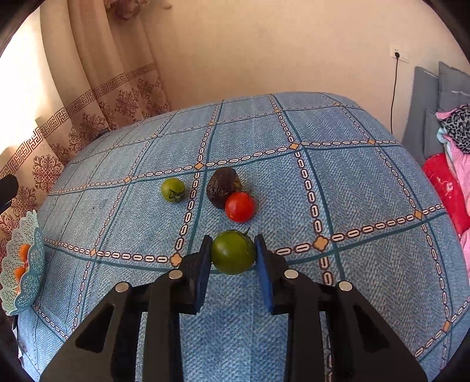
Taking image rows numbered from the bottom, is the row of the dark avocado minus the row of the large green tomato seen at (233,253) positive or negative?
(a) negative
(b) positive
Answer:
(b) positive
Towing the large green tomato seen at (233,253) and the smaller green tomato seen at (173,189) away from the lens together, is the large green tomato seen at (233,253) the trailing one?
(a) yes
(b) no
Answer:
(a) yes
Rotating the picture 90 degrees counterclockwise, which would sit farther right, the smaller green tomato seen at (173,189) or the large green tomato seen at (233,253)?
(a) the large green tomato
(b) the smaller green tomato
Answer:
(a) the large green tomato
